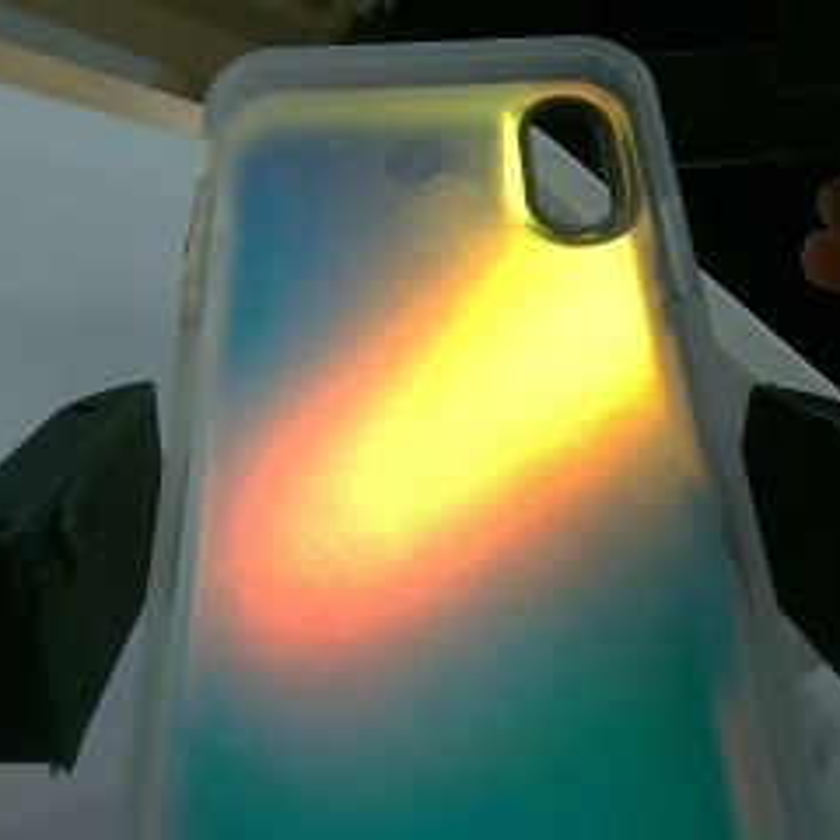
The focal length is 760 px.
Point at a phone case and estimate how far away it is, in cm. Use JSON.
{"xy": [449, 659], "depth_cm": 7.8}
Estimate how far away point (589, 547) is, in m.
0.08
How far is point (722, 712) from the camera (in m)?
0.07
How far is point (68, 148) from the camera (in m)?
0.31
